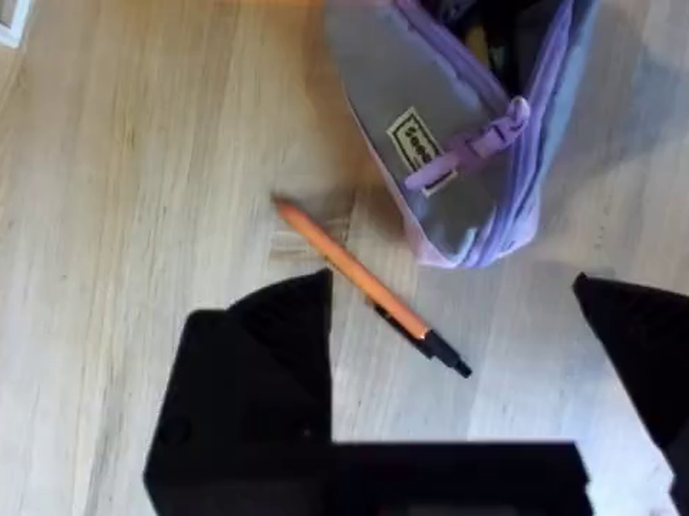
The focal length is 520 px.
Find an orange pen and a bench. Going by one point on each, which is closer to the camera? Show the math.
Orange pen: pixel (368, 287), depth: about 30.5 cm
Bench: pixel (50, 258), depth: about 34.3 cm
Compare the depths: 30.5 < 34.3
Answer: orange pen
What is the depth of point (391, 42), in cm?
25.0
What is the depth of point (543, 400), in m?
0.301
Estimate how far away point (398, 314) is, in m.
0.302
